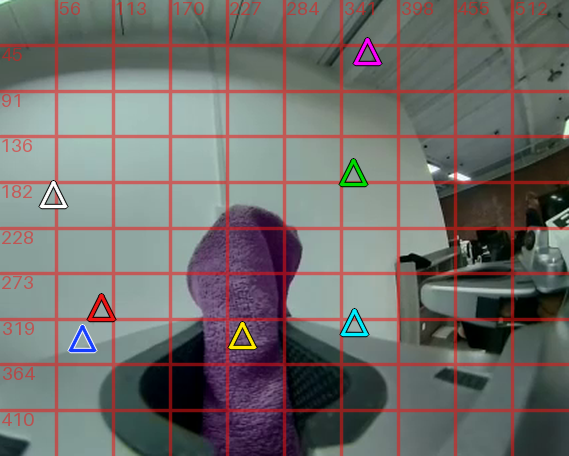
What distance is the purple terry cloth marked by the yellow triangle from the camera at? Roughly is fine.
about 8 cm
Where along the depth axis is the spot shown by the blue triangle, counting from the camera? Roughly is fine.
about 41 cm
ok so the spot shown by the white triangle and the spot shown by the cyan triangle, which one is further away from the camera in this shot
the spot shown by the cyan triangle
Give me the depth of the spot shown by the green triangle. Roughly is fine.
about 116 cm
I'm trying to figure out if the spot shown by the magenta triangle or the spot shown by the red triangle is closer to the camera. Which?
the spot shown by the red triangle
